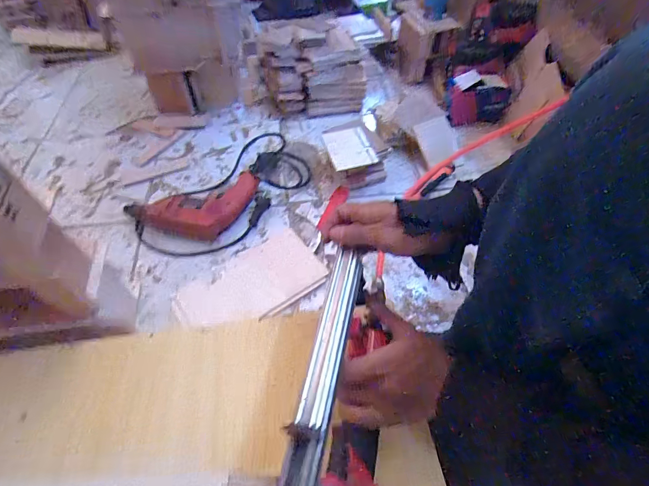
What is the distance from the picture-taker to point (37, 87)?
101.8 centimetres

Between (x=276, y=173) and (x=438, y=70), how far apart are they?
21.23 inches

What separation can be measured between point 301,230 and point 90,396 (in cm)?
43.6

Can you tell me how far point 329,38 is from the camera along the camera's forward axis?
2.846 feet

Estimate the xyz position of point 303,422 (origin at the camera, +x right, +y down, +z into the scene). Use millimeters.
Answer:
(-15, 132, 270)

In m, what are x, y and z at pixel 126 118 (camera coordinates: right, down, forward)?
(-0.528, -0.330, 0.977)

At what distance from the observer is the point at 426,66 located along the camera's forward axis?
1.01 meters

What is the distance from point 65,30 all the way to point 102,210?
928mm

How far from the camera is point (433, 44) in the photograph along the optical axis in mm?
993

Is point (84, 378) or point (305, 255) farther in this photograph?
point (305, 255)

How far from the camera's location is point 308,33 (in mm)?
881

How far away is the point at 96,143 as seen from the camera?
0.88 m

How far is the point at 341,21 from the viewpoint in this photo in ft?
3.65

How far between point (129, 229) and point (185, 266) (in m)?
0.15

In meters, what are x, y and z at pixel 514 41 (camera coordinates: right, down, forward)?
(0.470, -0.497, 0.906)

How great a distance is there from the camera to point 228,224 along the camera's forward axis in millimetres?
731

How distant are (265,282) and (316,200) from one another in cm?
22.1

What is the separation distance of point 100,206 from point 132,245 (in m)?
0.15

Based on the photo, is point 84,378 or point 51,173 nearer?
point 84,378

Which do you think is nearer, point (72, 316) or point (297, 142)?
point (72, 316)

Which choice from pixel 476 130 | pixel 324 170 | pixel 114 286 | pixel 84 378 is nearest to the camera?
pixel 84 378

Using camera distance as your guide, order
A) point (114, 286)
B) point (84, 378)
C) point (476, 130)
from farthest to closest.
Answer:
point (476, 130) > point (114, 286) > point (84, 378)

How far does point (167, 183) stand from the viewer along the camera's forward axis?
0.81 metres
